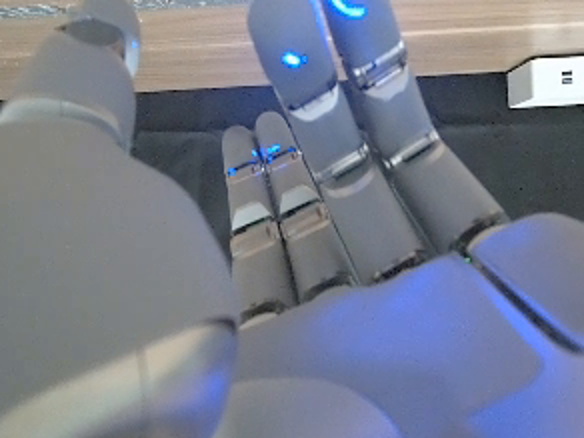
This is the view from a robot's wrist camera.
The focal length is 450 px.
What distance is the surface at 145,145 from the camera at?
Its depth is about 23.1 in.
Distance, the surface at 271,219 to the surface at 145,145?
Around 19.3 in, point to point.
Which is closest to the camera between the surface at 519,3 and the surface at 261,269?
The surface at 261,269, it seems.
